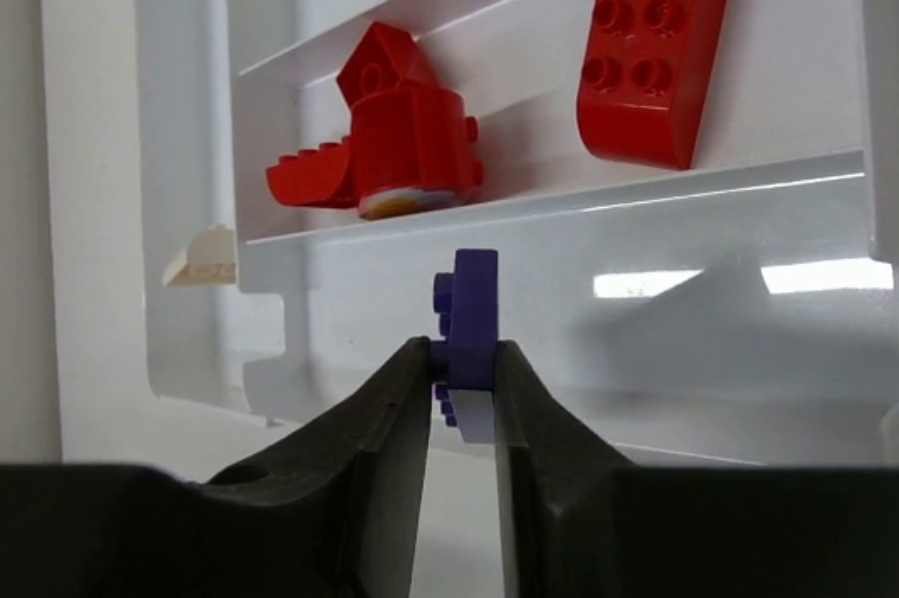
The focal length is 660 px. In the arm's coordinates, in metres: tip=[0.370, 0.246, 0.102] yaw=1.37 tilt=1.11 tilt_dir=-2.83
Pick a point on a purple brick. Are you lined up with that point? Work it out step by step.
Purple brick: pixel (473, 303)
Where the gripper would land if lowered vertically: (643, 338)
Error right in the image: about 0.008 m (measured parallel to the ground, though from here the point appears left of the landing spot)
Error up in the image: about 0.013 m
Image right, in the arm's axes = (cos(yaw), sin(yaw)) = (cos(1.37), sin(1.37)) = (0.199, 0.980)
Image up, in the arm's axes = (-sin(yaw), cos(yaw)) = (-0.980, 0.199)
Move = error right * image right + error up * image up = 0.008 * (0.199, 0.980) + 0.013 * (-0.980, 0.199) = (-0.011, 0.010) m
Goal = tip + move = (0.370, 0.246) + (-0.011, 0.010) = (0.359, 0.256) m
Distance to move = sqrt((-0.011)^2 + 0.010^2) = 0.015 m
Lined up (within 0.02 m)? 0.015 < 0.02, so yes
